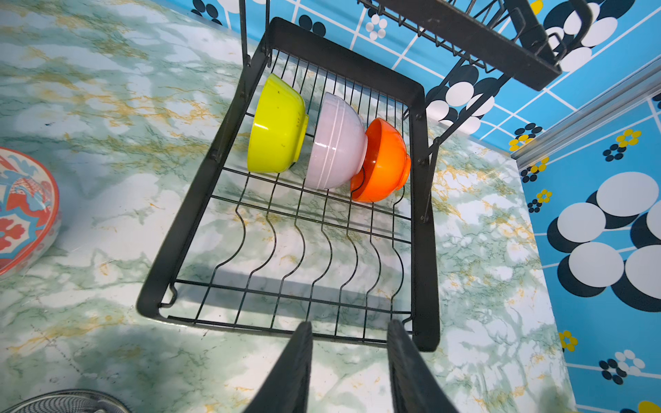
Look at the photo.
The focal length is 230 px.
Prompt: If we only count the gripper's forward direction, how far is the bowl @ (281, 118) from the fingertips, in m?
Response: Something like 0.198 m.

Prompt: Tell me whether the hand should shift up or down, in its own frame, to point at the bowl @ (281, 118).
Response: Move the gripper up.

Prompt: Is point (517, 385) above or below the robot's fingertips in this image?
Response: In the image, point (517, 385) is below the robot's fingertips.

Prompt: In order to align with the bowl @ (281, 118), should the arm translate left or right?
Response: For the bowl @ (281, 118), it's left.

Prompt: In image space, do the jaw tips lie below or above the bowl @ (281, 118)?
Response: In the photo, the jaw tips are below the bowl @ (281, 118).

